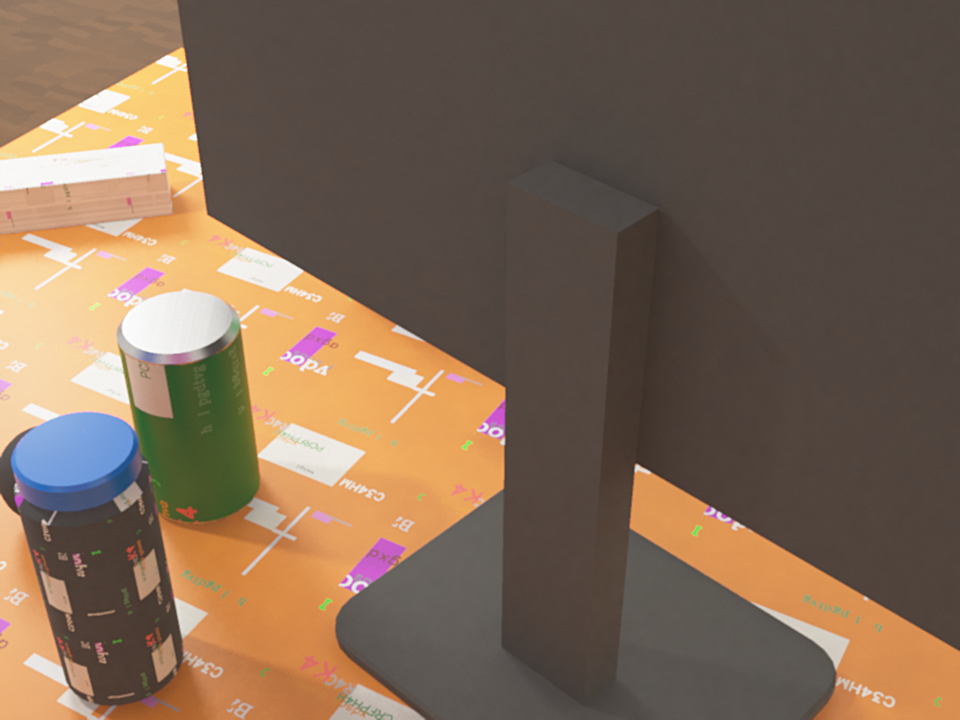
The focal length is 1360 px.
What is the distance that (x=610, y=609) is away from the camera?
0.64 metres

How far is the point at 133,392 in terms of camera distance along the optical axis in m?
0.73

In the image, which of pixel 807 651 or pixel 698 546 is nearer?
pixel 807 651

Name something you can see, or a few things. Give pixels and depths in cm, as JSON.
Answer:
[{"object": "can", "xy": [191, 404], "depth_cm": 72.2}]

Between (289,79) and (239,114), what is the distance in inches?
2.18

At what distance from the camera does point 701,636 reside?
69.8cm

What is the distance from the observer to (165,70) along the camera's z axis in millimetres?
1266

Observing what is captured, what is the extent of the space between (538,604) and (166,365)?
230mm

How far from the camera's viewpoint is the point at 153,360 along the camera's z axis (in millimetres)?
706

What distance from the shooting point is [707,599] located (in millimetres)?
719

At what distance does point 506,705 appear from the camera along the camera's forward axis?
66.2cm

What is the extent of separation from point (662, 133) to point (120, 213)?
25.40 inches

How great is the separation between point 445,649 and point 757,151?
1.086ft

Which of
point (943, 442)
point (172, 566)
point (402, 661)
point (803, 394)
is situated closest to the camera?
point (943, 442)

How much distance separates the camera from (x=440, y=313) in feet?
2.12

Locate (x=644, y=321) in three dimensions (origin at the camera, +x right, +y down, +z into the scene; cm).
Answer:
(6.6, -1.5, 54.4)

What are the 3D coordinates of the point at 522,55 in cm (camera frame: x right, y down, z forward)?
(1.7, -12.0, 53.2)

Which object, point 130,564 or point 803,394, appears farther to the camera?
point 130,564
